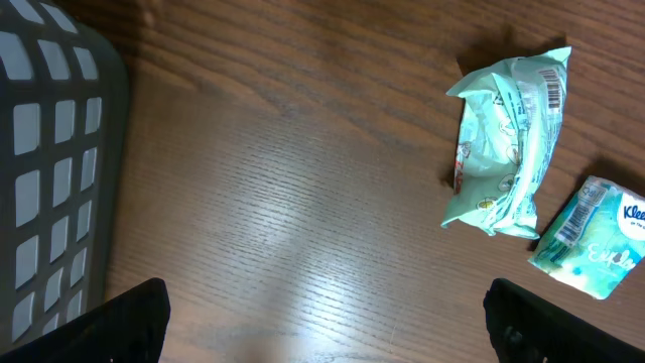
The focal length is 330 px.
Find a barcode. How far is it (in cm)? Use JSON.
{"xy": [549, 75], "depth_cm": 19.0}
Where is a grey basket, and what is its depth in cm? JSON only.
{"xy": [63, 80], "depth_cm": 15.9}
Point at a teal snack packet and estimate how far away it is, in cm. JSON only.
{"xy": [514, 92], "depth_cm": 18.2}
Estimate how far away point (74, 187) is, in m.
0.19
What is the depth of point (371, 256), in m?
0.26
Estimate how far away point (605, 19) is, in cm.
20.3
